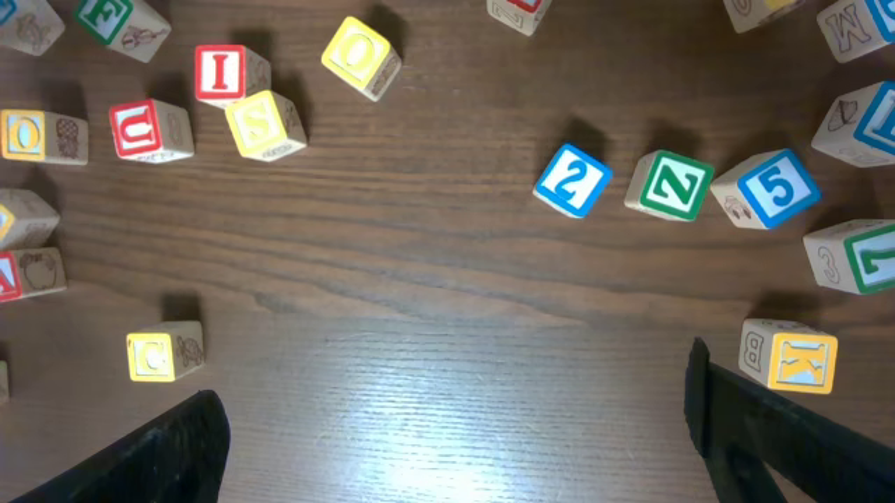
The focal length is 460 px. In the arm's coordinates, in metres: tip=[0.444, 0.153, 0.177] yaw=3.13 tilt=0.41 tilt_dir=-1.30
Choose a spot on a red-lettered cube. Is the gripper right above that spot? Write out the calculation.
Red-lettered cube: pixel (231, 69)
Spot straight below the gripper: (480, 297)
Gap right in the picture ≈ -0.139 m
Gap up in the picture ≈ 0.130 m
Picture right, in the arm's axes = (cos(yaw), sin(yaw)) = (cos(3.13), sin(3.13)) = (-1.000, 0.012)
Picture up, in the arm's axes = (-sin(yaw), cos(yaw)) = (-0.012, -1.000)
Move = gap right × picture right + gap up × picture up = -0.139 × (-1.000, 0.012) + 0.130 × (-0.012, -1.000) = (0.137, -0.132) m
Goal = tip + move = (0.444, 0.153) + (0.137, -0.132) = (0.581, 0.021) m
Length of the move = √(0.137² + (-0.132)²) = 0.190 m
Lined up (within 0.02 m)? 0.190 ≥ 0.02, so no
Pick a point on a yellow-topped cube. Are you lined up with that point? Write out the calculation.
Yellow-topped cube: pixel (361, 57)
Spot straight below the gripper: (480, 297)
Gap right in the picture ≈ -0.064 m
Gap up in the picture ≈ 0.133 m
Picture right, in the arm's axes = (cos(yaw), sin(yaw)) = (cos(3.13), sin(3.13)) = (-1.000, 0.012)
Picture up, in the arm's axes = (-sin(yaw), cos(yaw)) = (-0.012, -1.000)
Move = gap right × picture right + gap up × picture up = -0.064 × (-1.000, 0.012) + 0.133 × (-0.012, -1.000) = (0.062, -0.134) m
Goal = tip + move = (0.444, 0.153) + (0.062, -0.134) = (0.506, 0.019) m
Length of the move = √(0.062² + (-0.134)²) = 0.148 m
Lined up (within 0.02 m)? 0.148 ≥ 0.02, so no
